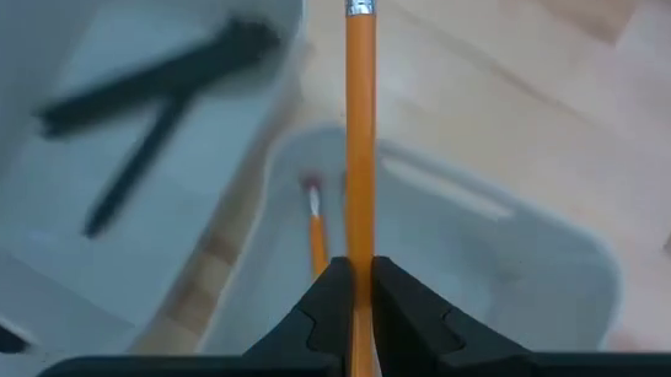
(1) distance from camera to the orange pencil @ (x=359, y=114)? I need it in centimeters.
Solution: 10.1
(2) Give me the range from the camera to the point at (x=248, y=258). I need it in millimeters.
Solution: 228
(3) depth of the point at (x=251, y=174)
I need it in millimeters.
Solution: 233
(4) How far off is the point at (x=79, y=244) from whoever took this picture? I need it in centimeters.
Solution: 22.8
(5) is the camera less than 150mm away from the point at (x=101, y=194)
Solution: no
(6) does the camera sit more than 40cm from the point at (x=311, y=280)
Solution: no
